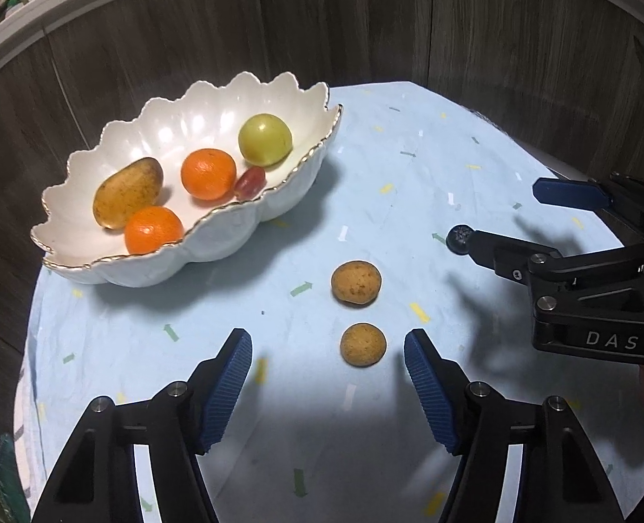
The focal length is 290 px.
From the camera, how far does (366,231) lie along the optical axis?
0.200 meters

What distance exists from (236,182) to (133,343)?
0.145 metres

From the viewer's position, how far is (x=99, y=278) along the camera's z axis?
140 mm

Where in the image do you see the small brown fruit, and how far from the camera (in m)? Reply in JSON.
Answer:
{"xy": [363, 344], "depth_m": 0.133}

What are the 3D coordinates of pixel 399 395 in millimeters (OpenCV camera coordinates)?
(39, 68, 130)

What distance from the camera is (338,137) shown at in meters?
0.284

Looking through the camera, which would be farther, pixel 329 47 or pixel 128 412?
pixel 329 47

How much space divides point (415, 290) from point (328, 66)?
1.701ft

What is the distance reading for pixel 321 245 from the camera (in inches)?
7.69

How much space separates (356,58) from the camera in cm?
43.4

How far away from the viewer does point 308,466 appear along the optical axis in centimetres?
11.1

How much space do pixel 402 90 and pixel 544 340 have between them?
1.309ft

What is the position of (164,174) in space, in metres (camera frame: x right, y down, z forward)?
(-0.170, -0.093, 0.264)

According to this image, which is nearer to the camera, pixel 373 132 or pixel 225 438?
pixel 225 438

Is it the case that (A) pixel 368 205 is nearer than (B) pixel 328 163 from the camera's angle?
Yes

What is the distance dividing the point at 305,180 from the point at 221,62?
0.510 m

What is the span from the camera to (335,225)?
0.678 ft

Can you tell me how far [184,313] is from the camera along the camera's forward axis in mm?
170
